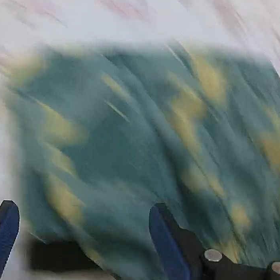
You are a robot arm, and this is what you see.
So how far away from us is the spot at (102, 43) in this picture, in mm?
I'd estimate 222 millimeters.
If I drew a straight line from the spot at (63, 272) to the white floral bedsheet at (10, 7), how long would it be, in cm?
Roughly 25.7 centimeters.
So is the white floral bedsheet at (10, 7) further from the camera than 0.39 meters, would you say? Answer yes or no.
No.
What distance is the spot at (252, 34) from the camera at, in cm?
I'd estimate 29.6 centimeters.
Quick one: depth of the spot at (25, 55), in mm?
195 millimeters, roughly.
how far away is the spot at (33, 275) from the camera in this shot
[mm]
That's 155 millimeters.
